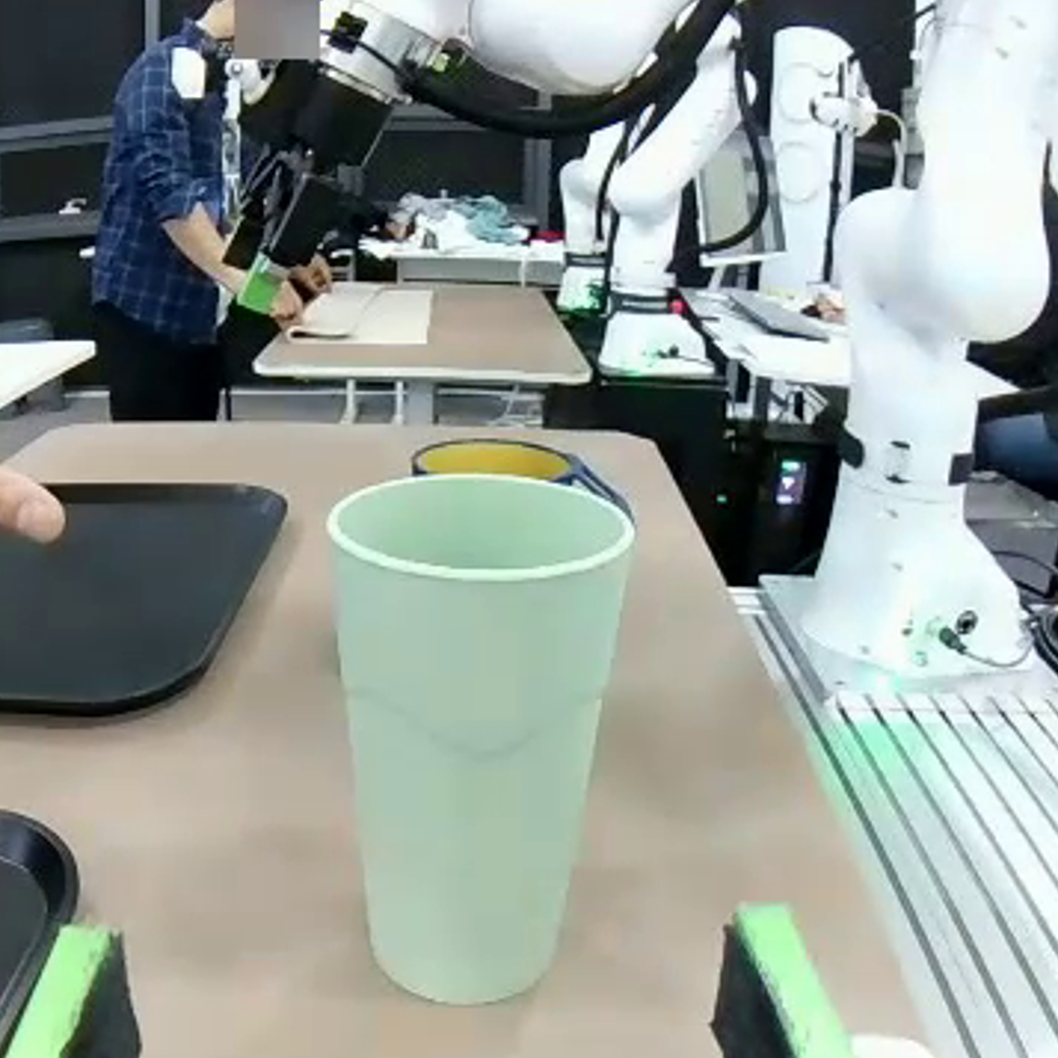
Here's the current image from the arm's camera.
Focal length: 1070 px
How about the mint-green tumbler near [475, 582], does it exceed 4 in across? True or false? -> false
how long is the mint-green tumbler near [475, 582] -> around 0.175 m
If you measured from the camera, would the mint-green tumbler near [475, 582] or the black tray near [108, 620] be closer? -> the mint-green tumbler
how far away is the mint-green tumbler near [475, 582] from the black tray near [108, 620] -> around 0.392 m
